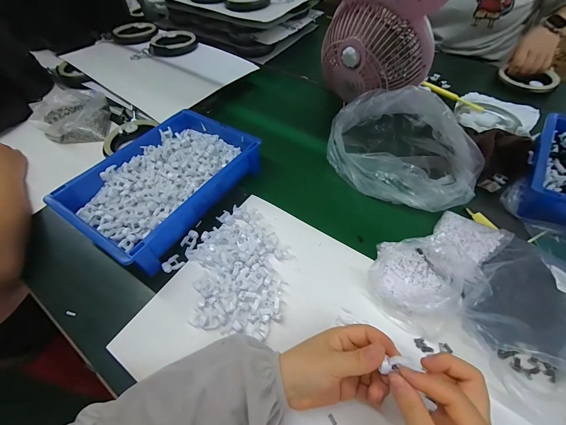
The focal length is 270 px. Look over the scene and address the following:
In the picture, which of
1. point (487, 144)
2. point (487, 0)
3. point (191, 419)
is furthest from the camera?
point (487, 0)

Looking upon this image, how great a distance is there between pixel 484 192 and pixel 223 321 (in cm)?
48.8

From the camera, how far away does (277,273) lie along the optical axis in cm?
39.7

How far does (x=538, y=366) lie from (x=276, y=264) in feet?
1.107

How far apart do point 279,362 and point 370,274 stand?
0.166 m

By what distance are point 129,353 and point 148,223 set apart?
18.3 centimetres

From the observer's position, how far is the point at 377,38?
1.524ft

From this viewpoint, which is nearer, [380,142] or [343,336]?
[343,336]

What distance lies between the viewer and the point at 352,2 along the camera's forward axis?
0.491 m

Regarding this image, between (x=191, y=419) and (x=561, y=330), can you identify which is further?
(x=561, y=330)

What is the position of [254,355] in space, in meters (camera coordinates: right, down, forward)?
(-0.030, 0.148, 0.279)

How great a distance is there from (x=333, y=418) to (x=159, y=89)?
2.751 feet

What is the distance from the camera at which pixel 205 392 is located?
10.43 inches

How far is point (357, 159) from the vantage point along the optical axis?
47.5 centimetres

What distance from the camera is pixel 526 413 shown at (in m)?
0.278

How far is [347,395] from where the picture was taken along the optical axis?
28.4cm

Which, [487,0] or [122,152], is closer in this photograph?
[122,152]

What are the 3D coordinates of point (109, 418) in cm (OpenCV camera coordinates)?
(-16.3, 19.3, 25.2)

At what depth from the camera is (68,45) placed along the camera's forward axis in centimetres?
83.2

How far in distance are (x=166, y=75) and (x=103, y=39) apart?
0.228m

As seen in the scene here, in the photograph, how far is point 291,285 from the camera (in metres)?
0.391

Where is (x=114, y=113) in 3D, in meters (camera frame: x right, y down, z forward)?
(-0.401, -0.235, 0.640)

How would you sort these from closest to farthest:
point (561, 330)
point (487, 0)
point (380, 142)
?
point (561, 330)
point (380, 142)
point (487, 0)
